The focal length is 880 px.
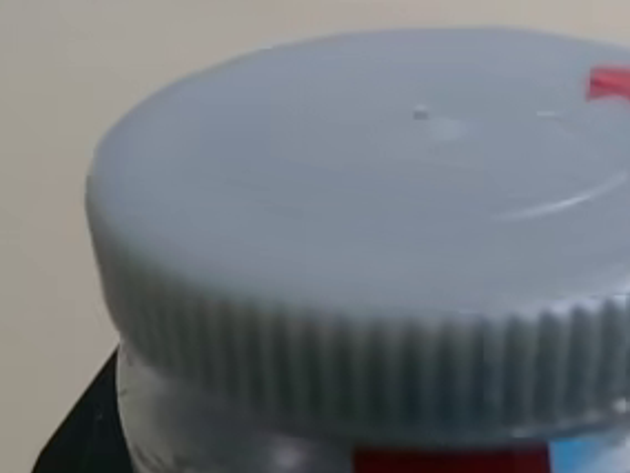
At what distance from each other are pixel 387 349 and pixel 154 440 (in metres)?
0.03

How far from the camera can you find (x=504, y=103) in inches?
3.35

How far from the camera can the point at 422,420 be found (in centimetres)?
6.4

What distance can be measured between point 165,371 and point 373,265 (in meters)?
0.02

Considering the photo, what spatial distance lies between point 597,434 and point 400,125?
0.108 ft

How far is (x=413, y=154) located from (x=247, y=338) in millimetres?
24

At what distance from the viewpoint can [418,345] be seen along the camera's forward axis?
6.1 cm

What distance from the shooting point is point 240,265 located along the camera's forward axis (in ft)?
0.21

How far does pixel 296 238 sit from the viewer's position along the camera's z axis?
0.221 feet

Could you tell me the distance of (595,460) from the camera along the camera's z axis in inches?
2.66

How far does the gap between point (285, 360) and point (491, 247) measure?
0.02 meters

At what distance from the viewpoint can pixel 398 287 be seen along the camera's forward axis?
6.2 centimetres

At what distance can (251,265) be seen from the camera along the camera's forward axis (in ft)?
0.21

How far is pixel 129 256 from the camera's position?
0.227 feet

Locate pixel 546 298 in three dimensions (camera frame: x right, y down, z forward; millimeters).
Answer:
(16, 4, 61)

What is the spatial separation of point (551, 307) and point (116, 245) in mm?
34

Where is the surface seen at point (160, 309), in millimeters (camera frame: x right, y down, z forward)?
(-12, 6, 68)

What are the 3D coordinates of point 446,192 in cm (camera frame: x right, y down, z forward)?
(1.1, -0.4, 7.2)
